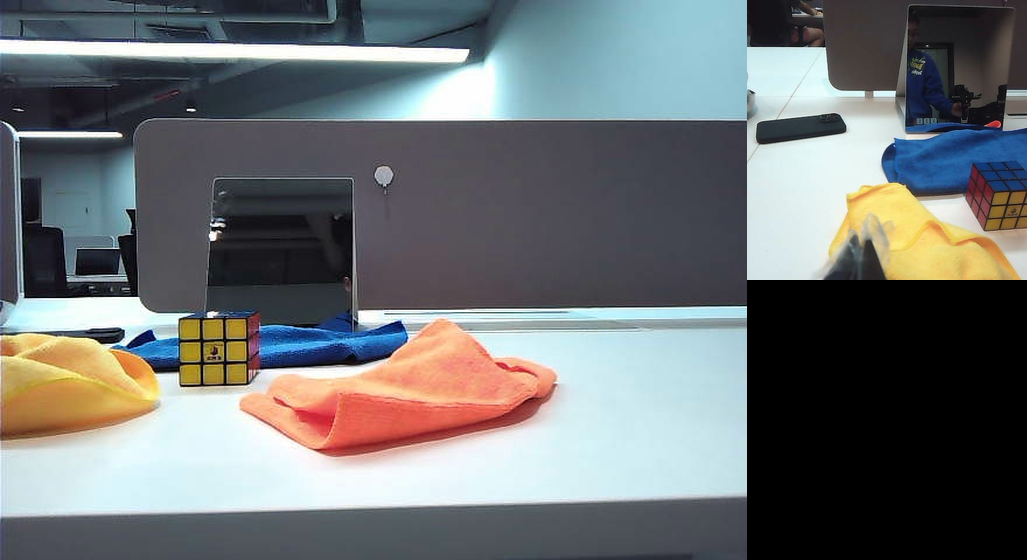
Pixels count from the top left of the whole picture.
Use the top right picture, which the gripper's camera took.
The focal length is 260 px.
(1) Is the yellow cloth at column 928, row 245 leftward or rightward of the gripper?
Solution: right
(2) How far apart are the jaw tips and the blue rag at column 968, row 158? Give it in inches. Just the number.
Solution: 14
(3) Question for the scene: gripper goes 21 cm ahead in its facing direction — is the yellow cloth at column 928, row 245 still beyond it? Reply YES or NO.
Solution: NO
